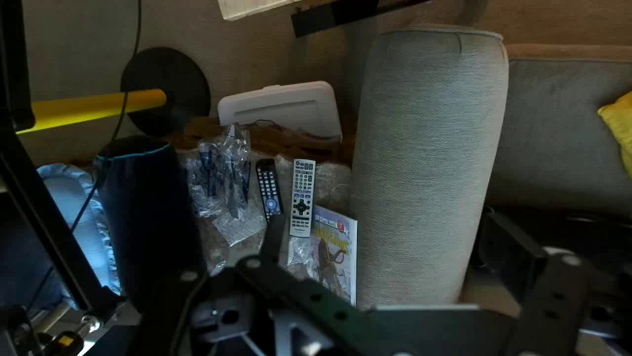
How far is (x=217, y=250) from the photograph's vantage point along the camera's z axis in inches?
37.66

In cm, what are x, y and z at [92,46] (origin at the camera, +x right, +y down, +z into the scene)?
(-88.4, -52.4, 141.8)

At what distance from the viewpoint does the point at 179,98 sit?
141.0 centimetres

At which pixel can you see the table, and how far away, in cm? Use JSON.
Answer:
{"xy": [333, 180], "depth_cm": 85.6}

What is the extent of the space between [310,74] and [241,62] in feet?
0.867

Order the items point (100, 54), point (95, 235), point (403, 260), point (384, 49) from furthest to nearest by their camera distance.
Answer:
point (100, 54) > point (95, 235) > point (403, 260) > point (384, 49)

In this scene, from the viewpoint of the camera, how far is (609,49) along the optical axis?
82.7 cm

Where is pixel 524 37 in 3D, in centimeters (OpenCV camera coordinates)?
(65.1, -45.3, 114.6)

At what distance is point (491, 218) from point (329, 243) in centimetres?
72.6

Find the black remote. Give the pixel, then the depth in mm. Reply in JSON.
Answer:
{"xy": [266, 182], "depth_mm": 837}

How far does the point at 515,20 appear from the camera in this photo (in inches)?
44.45

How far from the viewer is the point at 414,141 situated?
65.6 centimetres

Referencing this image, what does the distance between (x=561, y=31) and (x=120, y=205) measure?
52.31 inches

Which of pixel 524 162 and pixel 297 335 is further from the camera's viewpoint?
pixel 524 162

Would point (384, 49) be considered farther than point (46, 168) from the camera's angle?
No

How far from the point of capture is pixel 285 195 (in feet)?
2.867

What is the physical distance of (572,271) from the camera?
0.111 meters

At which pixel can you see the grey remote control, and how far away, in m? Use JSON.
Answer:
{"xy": [302, 198], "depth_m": 0.856}

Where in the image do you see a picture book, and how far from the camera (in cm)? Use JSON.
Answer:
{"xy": [340, 252], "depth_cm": 83.4}

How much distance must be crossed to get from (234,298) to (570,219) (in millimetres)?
985

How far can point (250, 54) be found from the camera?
1.343m
